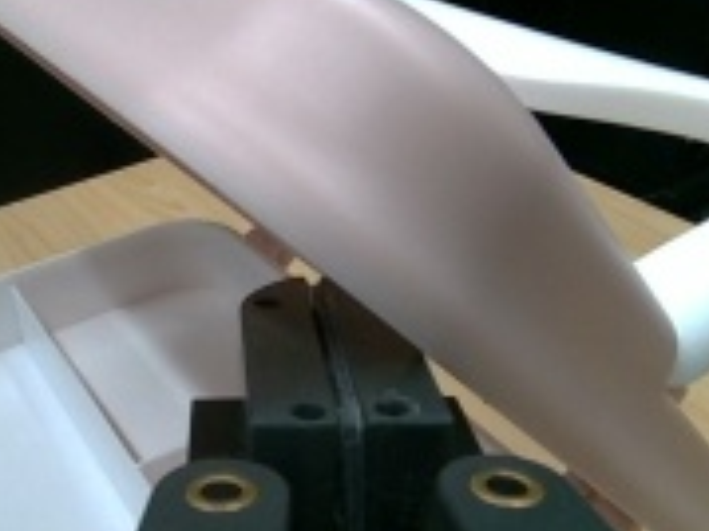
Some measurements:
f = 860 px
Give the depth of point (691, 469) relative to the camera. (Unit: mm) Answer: 112 mm
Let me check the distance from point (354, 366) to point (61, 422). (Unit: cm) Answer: 19.4 cm
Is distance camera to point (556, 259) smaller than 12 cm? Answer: yes
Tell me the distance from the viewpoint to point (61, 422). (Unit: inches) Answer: 10.1 in
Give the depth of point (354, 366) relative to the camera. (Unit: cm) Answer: 8.9 cm
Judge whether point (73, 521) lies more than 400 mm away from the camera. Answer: no
